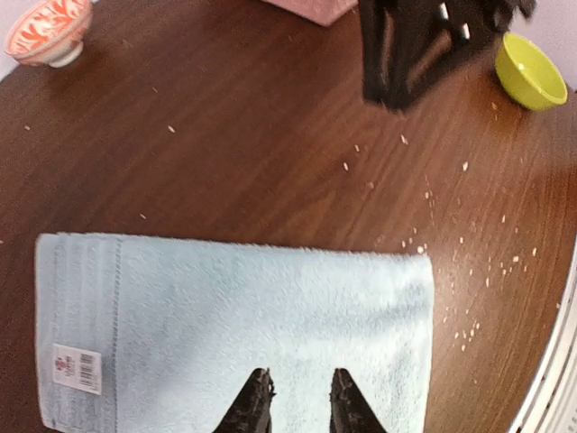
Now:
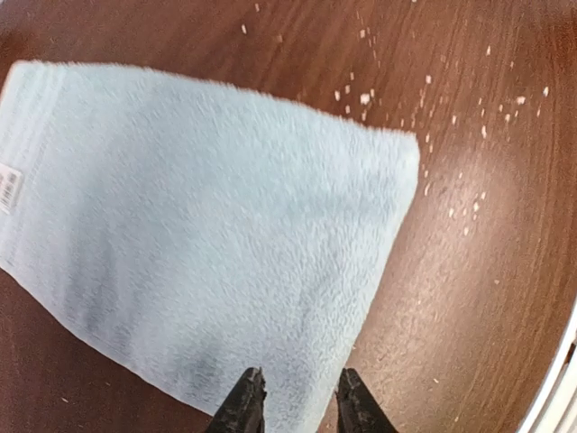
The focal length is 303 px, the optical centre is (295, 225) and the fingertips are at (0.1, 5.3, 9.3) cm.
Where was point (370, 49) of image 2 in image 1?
[429, 209]
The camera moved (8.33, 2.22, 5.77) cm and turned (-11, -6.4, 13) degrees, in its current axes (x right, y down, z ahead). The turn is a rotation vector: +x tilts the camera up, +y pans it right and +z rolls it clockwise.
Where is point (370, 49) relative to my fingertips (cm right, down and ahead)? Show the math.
In image 1: (429, 209)
Lens distortion: significant, but it mostly cancels in the depth
With the camera's turn undone = (429, 209) rotated by (11, 6.4, -13) degrees = (463, 110)
Parallax in x = 463 - 370 = 93 px
Pixels from centre = 463 - 295 = 168 px
Depth = (focal length · move right - pixels from centre · move ahead) / parallax = (303 · 8.33 - 168 · 5.77) / 93 = (2523.99 - 969.36) / 93 = 1554.63 / 93 = 16.7 cm
Right of the camera ≈ 4.7 cm
Down from the camera ≈ -11.2 cm
Offset = (right, down, depth) - fingertips = (4.7, -11.2, 16.7) - (0.1, 5.3, 9.3) = (4.6, -16.5, 7.4) cm
Between the fingers? no
